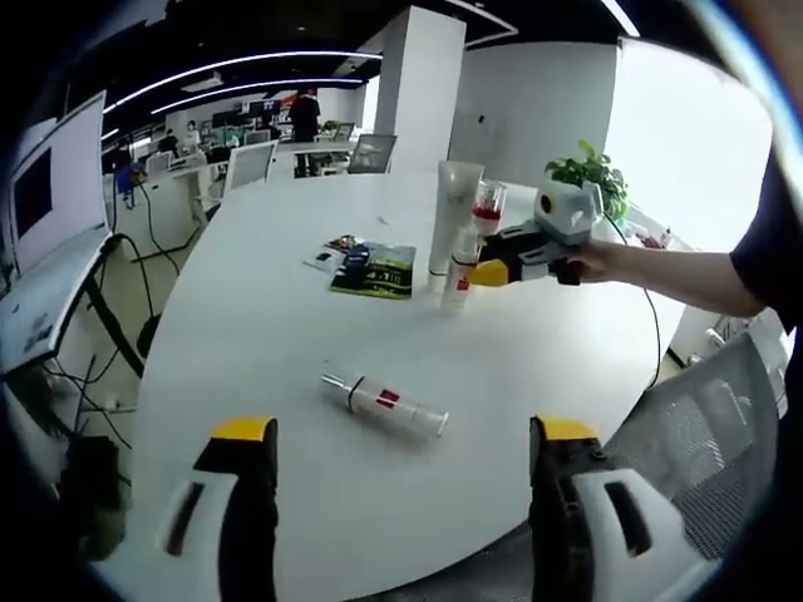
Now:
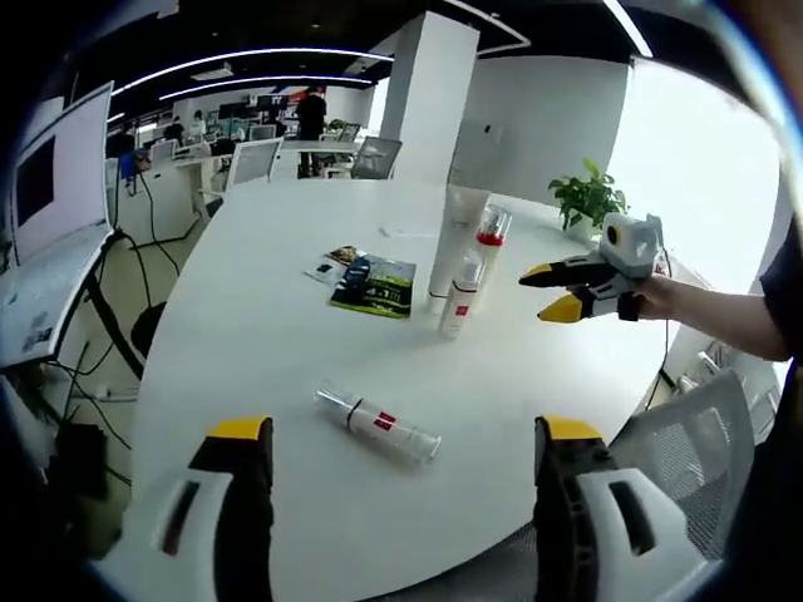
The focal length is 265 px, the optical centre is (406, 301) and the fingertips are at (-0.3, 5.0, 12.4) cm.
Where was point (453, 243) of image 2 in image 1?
[450, 219]
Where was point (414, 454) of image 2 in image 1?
[420, 433]
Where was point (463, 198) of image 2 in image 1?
[458, 174]
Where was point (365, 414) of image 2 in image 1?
[365, 395]
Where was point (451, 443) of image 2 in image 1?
[458, 419]
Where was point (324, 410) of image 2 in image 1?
[325, 393]
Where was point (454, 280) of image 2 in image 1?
[453, 254]
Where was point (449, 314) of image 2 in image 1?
[451, 289]
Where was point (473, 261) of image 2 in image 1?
[471, 233]
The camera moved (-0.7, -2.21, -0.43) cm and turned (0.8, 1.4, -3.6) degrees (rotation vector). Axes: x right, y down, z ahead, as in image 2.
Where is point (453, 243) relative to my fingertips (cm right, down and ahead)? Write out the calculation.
Match in image 1: (450, 219)
Lens distortion: too large to triangulate
Depth by eye ≈ 32.3 cm
Right of the camera ≈ 5.9 cm
Down from the camera ≈ -7.2 cm
From the fingertips = (right, down, depth) − fingertips = (5.9, -7.2, 32.3) − (-0.3, 5.0, 12.4) = (6.2, -12.2, 19.9) cm
Would the fingertips close on that exact spot? no
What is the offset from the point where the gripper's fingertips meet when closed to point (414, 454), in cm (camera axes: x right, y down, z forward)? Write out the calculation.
Match in image 1: (420, 433)
Lens distortion: too large to triangulate
Depth by eye ≈ 20.4 cm
Right of the camera ≈ 0.7 cm
Down from the camera ≈ 13.4 cm
From the fingertips = (right, down, depth) − fingertips = (0.7, 13.4, 20.4) − (-0.3, 5.0, 12.4) = (1.0, 8.4, 8.0) cm
Would the fingertips close on that exact spot? no
